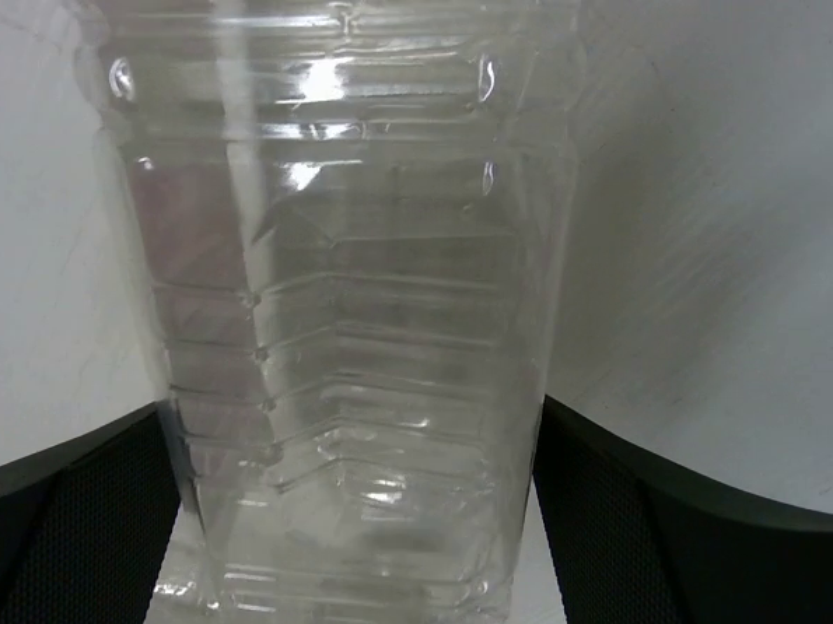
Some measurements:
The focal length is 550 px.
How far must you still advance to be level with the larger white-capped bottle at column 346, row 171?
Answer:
~4.7 centimetres
